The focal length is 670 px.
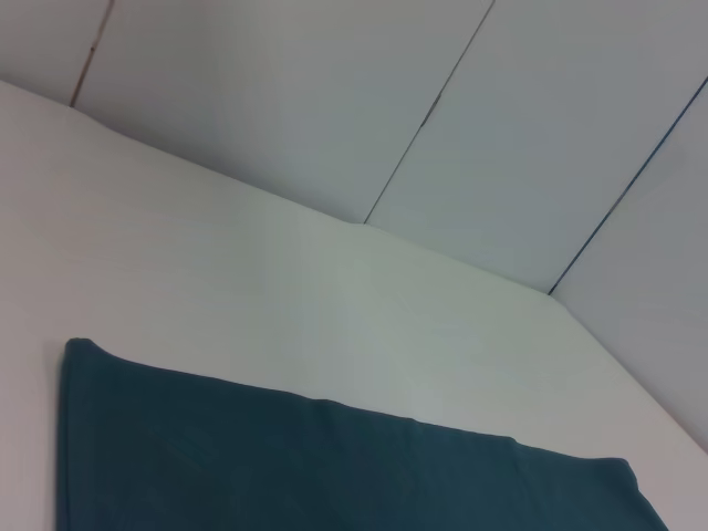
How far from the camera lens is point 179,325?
491 mm

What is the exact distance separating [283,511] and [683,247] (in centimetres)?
77.8

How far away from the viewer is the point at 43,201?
0.545 metres

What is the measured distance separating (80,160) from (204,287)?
19.8 centimetres

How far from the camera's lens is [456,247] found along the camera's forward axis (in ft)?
3.283

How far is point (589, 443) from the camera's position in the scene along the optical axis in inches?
27.09

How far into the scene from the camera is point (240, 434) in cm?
42.1

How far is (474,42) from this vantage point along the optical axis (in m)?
0.846

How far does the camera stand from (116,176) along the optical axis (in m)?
0.655

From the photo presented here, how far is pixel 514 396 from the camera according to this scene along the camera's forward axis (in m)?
0.693

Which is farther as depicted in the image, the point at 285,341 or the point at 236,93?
the point at 236,93

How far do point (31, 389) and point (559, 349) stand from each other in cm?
69.5

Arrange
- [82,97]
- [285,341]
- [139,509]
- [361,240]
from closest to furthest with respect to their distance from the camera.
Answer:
[139,509]
[285,341]
[82,97]
[361,240]

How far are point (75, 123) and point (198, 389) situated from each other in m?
0.408

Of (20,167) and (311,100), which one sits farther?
(311,100)

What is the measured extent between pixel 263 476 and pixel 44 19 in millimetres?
546

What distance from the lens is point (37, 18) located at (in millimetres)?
693

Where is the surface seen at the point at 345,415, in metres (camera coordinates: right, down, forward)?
(-0.001, 0.107, 0.496)

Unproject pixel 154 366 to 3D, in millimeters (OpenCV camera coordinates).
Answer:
(-123, 62, 434)

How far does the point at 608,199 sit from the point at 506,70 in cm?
30.0

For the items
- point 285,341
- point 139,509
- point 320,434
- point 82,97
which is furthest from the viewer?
point 82,97

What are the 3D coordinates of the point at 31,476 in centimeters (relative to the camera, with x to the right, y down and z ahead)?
(-14.9, 9.7, 32.2)

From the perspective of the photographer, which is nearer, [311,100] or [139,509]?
[139,509]
